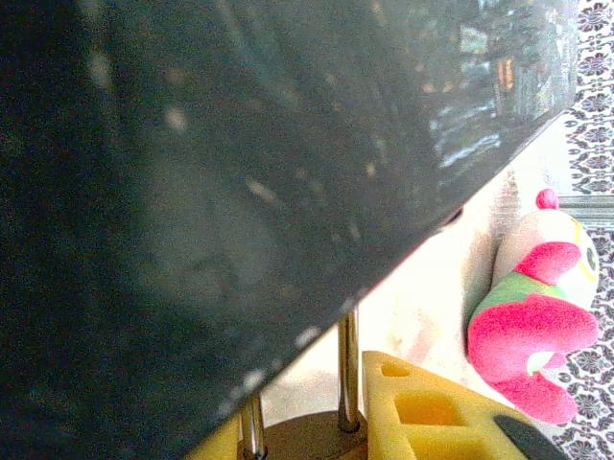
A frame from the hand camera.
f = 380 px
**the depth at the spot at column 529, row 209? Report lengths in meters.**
about 0.500 m

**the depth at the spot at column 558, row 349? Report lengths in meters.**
about 0.255 m

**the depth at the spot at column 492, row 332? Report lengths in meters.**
about 0.282 m

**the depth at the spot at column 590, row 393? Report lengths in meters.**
about 0.510 m

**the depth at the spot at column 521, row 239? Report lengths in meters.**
about 0.339 m

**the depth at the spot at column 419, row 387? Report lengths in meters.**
about 0.073 m

